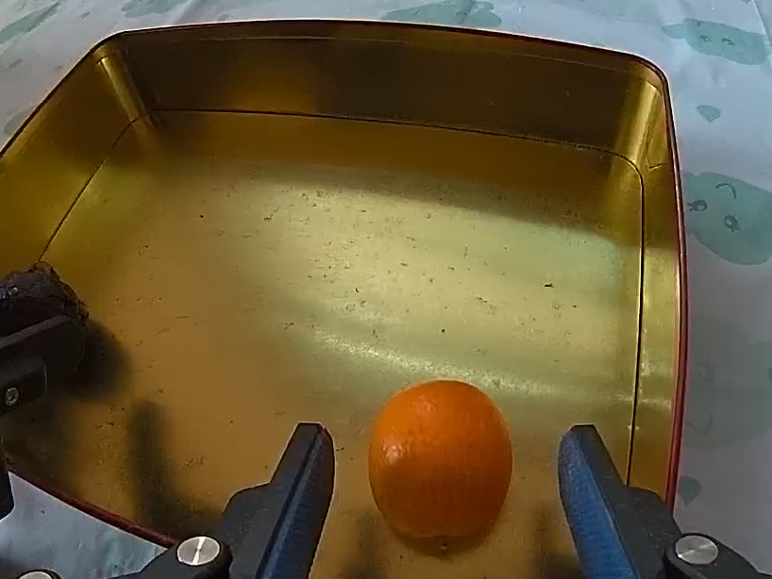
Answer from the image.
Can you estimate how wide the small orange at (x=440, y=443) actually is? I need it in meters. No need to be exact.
0.03 m

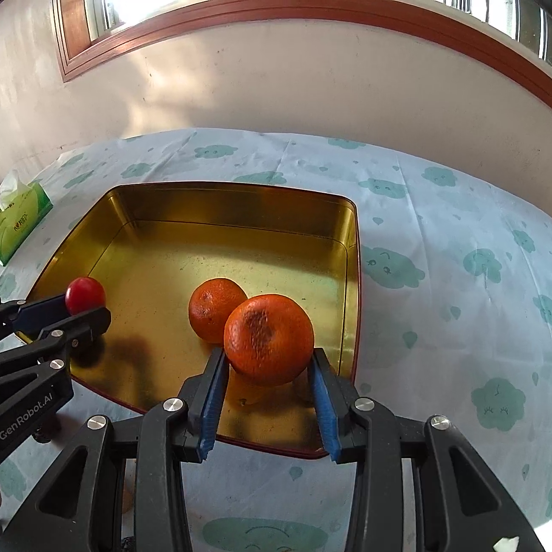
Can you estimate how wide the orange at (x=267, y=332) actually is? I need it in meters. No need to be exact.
0.04 m

